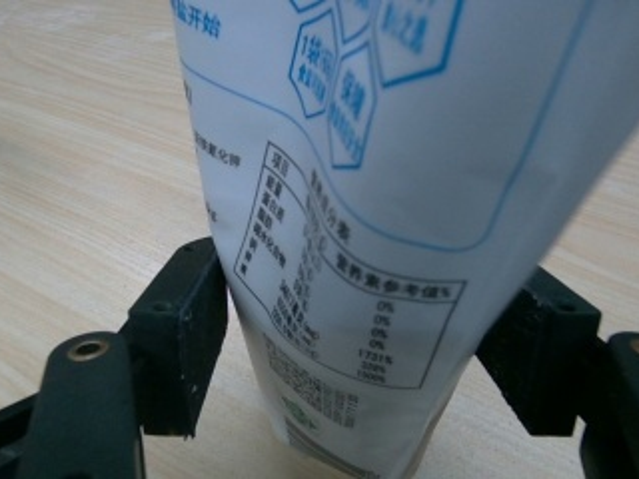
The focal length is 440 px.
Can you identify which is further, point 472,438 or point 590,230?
point 590,230

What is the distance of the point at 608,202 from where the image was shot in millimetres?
235

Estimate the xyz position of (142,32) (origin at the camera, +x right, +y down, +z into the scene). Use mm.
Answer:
(-151, -176, 363)

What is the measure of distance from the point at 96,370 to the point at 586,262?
21.3 cm

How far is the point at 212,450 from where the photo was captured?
5.55 inches

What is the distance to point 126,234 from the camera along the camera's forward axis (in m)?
0.204

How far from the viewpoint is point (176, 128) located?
26.6cm

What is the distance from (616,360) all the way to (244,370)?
123mm

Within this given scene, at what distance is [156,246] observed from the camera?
200 mm

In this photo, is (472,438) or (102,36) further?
(102,36)

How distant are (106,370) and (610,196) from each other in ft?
0.859

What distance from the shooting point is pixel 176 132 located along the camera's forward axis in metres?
0.263

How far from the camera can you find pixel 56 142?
25.2cm

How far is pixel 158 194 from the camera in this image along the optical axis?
22.4cm

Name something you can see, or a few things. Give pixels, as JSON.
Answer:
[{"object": "pouch", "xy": [362, 200]}]

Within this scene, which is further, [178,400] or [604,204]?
[604,204]

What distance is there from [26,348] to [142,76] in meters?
0.219

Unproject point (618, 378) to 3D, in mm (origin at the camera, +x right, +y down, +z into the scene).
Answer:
(43, 20, 63)
